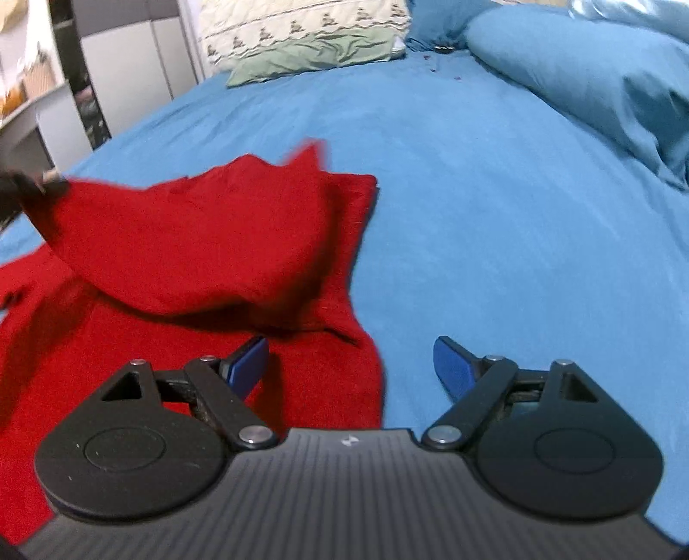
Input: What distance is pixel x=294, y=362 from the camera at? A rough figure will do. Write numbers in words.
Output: Fourteen centimetres
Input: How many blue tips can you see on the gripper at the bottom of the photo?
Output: Two blue tips
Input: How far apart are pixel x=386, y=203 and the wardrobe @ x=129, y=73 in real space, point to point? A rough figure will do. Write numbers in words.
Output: One hundred fifty-one centimetres
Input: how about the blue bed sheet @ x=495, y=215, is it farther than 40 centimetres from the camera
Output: No
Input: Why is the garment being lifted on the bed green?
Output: The garment being lifted is actually red, not green.
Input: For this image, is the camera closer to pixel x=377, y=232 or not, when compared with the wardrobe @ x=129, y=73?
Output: Yes
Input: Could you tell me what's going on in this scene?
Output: A red piece of clothing lies on a bed, with one part of it lifted up at the left by something dark, perhaps another gripper. Pillows rest at the far end of the bed, and there are cupboards in the background. A dark gripper reaches in from the bottom of the view.
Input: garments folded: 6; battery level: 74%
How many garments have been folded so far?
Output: 6 garments
